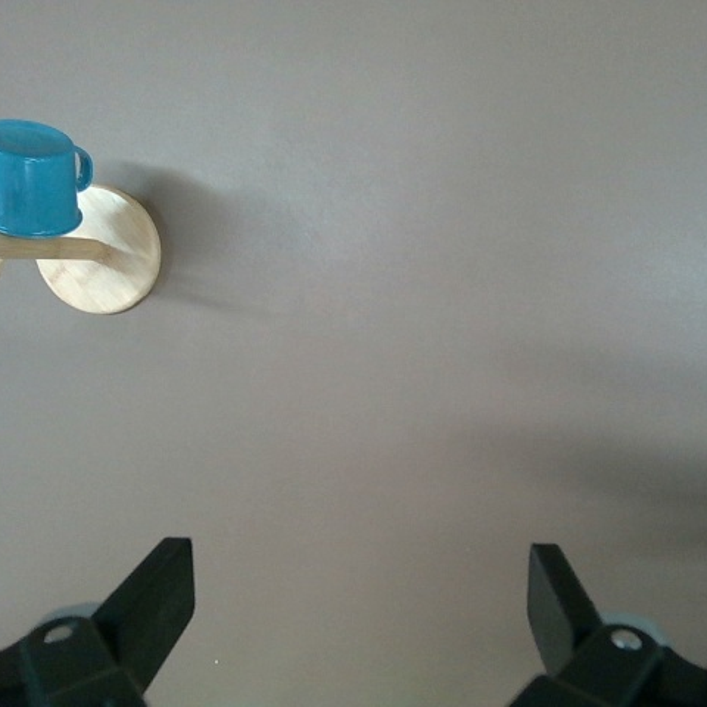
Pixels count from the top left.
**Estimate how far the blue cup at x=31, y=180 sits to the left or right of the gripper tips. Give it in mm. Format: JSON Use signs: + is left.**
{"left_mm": 272}

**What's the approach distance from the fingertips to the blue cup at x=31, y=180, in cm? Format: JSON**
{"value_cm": 28.7}

